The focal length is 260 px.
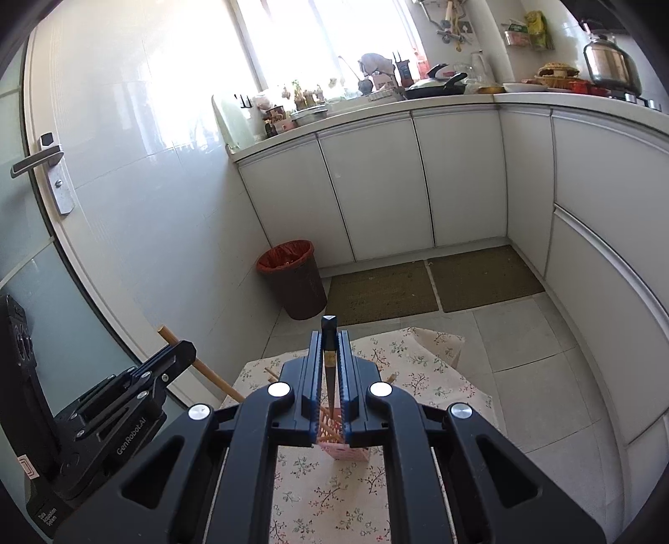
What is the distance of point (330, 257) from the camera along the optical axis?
4.289ft

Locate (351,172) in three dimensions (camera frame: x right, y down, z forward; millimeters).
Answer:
(88, -442, 1033)

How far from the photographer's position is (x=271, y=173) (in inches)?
42.41

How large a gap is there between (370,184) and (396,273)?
1.505 ft

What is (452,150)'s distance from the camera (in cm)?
90.3

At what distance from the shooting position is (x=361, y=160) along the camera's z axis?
99.8 cm

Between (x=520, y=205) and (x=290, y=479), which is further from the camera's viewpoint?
(x=520, y=205)

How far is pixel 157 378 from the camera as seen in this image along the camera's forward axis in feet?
0.394

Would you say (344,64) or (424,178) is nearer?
(424,178)

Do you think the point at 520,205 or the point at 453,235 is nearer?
the point at 520,205

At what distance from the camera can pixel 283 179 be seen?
108.8 cm

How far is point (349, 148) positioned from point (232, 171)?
52.7cm

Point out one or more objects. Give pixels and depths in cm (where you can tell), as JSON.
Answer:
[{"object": "wooden stick", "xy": [209, 373]}, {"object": "pink holder", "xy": [345, 452], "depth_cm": 35.3}, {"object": "dark chopstick", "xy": [329, 356]}]

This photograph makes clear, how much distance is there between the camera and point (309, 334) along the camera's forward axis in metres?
1.090

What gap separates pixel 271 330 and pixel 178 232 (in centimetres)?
65.1

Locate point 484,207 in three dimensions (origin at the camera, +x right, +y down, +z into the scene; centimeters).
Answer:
(72.2, -32.2, 101.8)

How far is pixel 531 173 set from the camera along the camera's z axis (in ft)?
2.250

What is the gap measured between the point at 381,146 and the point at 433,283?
0.645 m
